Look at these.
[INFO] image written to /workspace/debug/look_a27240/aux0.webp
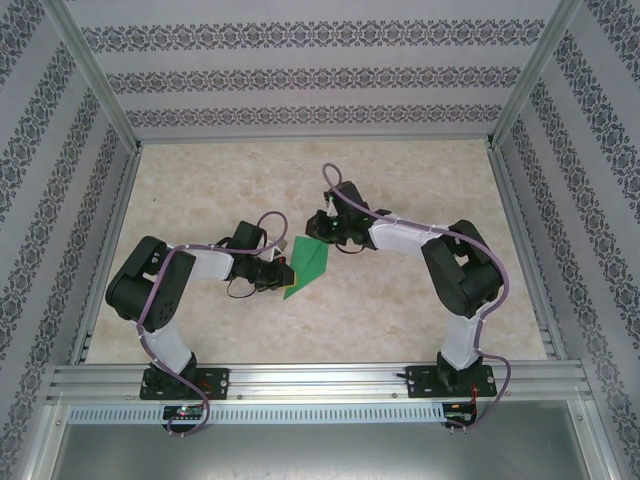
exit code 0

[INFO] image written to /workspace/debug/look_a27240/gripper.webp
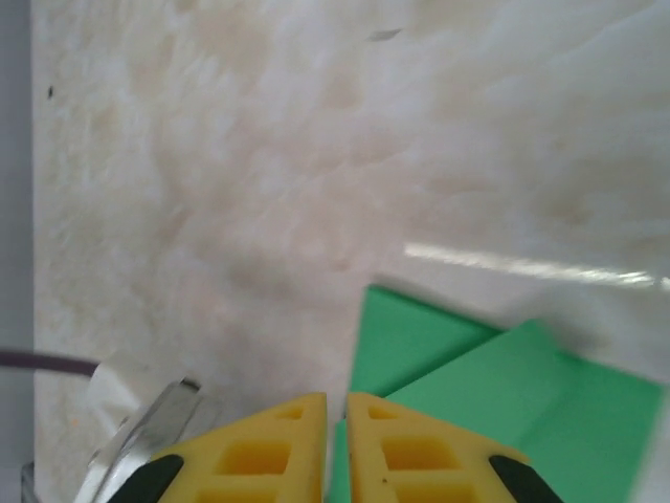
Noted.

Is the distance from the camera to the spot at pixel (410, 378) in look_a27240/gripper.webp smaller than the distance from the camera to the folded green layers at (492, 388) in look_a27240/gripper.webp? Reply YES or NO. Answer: NO
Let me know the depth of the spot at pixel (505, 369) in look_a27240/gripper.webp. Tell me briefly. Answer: Depth: 4.9 inches.
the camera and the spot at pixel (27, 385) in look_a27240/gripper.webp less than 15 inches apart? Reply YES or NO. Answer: NO
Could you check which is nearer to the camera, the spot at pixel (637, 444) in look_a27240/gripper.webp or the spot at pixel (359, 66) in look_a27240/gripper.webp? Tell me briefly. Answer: The spot at pixel (637, 444) in look_a27240/gripper.webp, by the look of it.
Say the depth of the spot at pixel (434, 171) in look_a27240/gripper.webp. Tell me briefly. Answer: Somewhere near 5.7 inches.
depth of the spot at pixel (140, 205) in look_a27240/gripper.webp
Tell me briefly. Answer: Around 11.5 inches.
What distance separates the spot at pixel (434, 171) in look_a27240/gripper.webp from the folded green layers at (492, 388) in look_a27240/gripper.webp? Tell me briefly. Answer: Roughly 2.9 inches.
